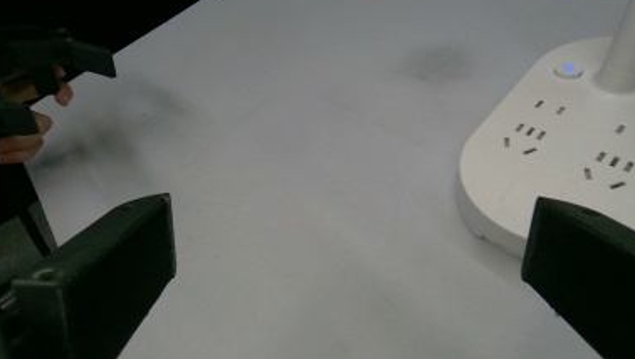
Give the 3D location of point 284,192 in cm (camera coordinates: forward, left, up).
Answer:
(28.1, 2.5, -1.0)

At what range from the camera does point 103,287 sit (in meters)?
0.06

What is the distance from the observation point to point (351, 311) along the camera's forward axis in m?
0.21

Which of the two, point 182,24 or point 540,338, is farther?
point 182,24

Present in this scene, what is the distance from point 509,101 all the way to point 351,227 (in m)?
0.13

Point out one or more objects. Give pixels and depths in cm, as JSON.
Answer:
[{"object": "small blue light", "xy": [570, 69], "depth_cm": 23.9}]

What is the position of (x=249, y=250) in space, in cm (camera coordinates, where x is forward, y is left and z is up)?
(25.7, 4.8, -5.0)

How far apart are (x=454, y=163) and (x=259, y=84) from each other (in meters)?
0.21

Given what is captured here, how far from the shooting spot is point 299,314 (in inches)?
8.67

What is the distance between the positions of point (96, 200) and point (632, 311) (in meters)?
0.37

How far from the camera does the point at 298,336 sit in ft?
0.70

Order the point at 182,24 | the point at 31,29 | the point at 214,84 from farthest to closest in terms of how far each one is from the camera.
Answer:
the point at 182,24
the point at 214,84
the point at 31,29

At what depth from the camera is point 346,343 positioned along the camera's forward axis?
0.20 meters

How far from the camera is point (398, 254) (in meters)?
0.23

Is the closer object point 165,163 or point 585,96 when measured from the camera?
point 585,96

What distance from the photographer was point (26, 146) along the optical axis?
1.093 ft

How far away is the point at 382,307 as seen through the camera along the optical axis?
21.0 centimetres

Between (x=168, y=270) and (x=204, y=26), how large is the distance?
49.0cm
